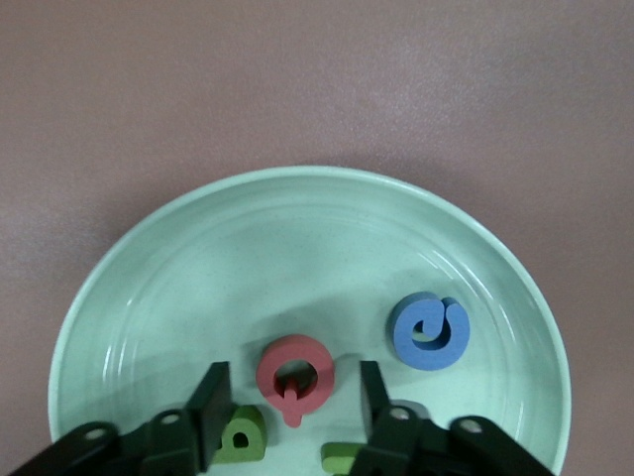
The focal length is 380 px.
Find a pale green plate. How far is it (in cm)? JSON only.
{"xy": [261, 257], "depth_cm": 15.5}
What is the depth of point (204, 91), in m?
0.147
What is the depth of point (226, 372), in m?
0.149
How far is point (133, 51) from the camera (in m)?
0.145
